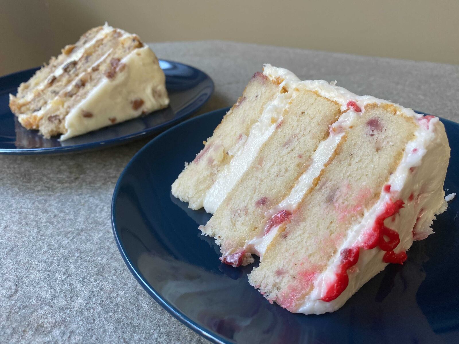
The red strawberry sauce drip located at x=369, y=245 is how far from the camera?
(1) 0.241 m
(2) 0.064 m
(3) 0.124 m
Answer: 1
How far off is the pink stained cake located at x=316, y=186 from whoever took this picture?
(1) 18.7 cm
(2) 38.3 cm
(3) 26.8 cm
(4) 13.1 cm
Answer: 3
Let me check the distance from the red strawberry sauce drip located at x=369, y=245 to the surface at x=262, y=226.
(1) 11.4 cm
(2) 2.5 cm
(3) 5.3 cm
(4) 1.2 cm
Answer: 3
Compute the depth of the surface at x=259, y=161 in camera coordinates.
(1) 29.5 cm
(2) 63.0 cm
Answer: 1
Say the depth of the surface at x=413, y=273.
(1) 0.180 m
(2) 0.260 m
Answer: 2
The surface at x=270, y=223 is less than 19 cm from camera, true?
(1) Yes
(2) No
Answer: 2
